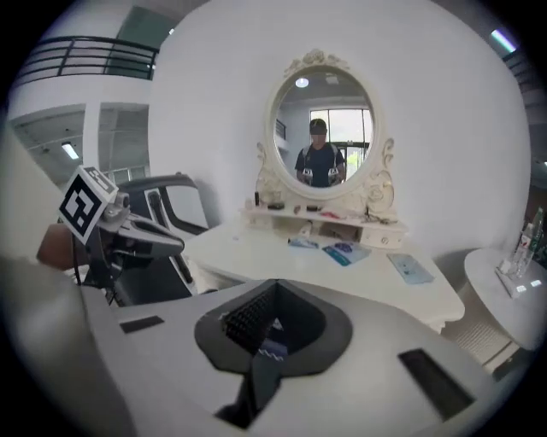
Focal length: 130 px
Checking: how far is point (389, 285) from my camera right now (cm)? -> 25.4 centimetres
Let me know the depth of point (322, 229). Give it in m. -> 0.579 metres
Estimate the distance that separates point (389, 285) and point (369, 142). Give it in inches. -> 21.0 inches
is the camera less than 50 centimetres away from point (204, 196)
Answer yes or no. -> no
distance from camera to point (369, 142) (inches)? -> 16.8 inches
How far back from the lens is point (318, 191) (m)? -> 0.571 metres
